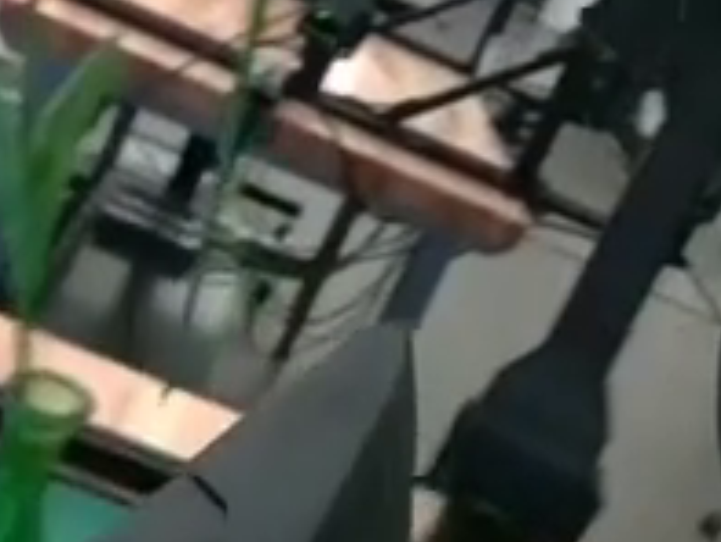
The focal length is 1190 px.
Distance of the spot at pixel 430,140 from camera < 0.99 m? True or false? False
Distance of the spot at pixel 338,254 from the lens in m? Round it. 2.8 m
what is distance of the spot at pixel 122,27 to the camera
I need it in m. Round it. 1.7 m
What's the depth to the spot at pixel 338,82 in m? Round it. 1.8 m
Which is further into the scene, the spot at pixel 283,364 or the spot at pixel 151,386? The spot at pixel 283,364
